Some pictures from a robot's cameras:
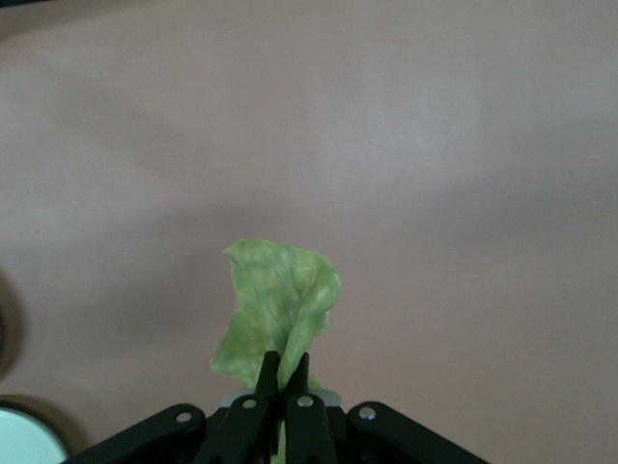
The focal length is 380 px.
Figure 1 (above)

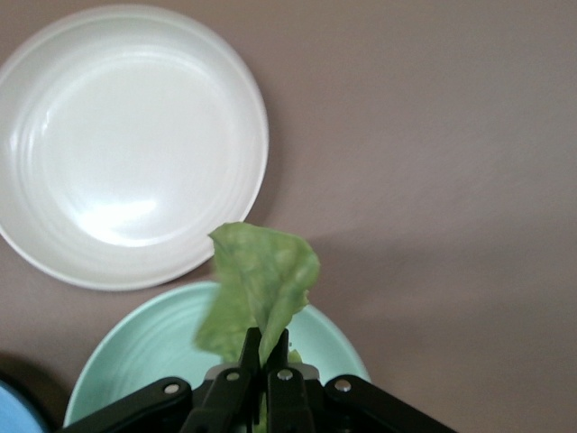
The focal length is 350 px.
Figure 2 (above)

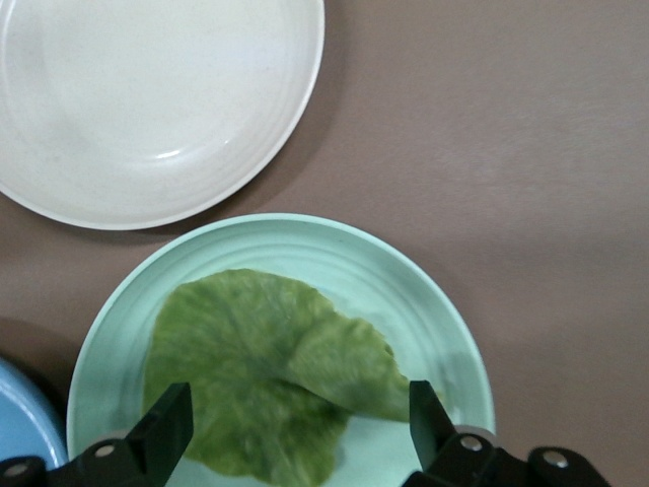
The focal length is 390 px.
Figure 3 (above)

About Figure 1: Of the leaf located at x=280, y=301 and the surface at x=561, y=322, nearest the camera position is the leaf located at x=280, y=301.
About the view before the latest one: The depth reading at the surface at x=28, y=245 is 22.1 centimeters.
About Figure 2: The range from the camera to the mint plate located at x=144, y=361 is 22.6 centimeters.
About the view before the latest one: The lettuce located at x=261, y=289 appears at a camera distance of 15.7 centimeters.
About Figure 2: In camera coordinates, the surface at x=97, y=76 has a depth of 25.0 centimeters.
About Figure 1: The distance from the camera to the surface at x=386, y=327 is 49.4 centimeters.
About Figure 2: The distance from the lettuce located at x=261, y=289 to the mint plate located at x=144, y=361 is 12.4 centimeters.
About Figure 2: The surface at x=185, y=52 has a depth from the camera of 25.0 centimeters.
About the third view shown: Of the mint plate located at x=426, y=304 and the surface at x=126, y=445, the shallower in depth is the surface at x=126, y=445.
